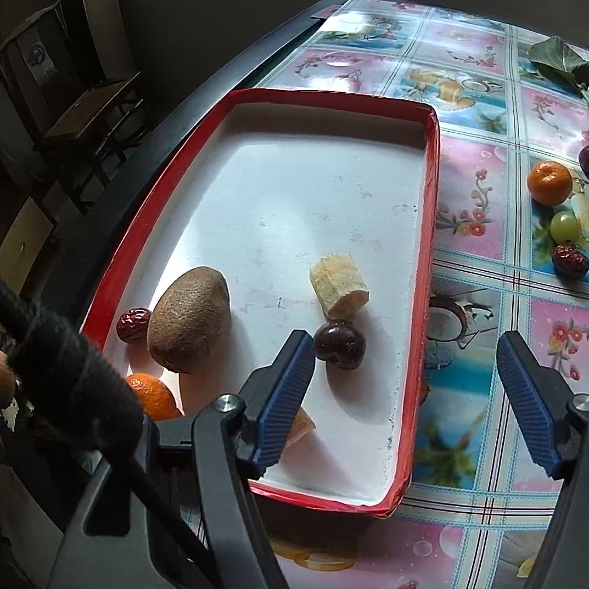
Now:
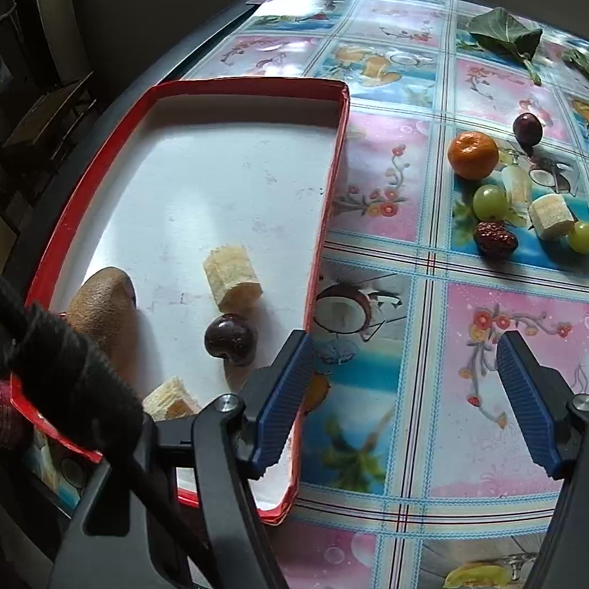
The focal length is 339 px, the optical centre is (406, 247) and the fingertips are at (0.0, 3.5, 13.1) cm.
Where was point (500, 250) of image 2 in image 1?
[575, 271]
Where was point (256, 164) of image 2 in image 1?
[348, 178]
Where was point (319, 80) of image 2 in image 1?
[404, 101]
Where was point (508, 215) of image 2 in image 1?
[579, 239]
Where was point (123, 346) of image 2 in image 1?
[221, 347]
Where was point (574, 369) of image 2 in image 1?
out of view
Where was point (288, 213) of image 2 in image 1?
[385, 227]
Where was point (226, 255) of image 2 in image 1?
[337, 263]
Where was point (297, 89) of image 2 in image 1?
[383, 108]
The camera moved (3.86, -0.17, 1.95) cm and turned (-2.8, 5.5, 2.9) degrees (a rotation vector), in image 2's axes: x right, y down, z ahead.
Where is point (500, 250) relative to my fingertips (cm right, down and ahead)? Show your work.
Match in image 1: (575, 271)
Lens distortion: too large to triangulate
Depth by eye ~ 20.6 cm
Right of the camera ~ 5.9 cm
Down from the camera ~ 0.2 cm
Offset = (right, down, depth) - fingertips = (5.9, 0.2, 20.6) - (0.0, 3.5, 13.1) = (5.9, -3.3, 7.5) cm
Would closing now pinch that exact spot? no
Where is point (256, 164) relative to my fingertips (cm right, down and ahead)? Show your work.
Match in image 1: (348, 178)
Lens distortion: too large to triangulate
Depth by eye ~ 22.6 cm
Right of the camera ~ -11.0 cm
Down from the camera ~ -6.0 cm
Offset = (right, down, depth) - fingertips = (-11.0, -6.0, 22.6) - (0.0, 3.5, 13.1) = (-11.0, -9.5, 9.5) cm
Would closing now pinch that exact spot? no
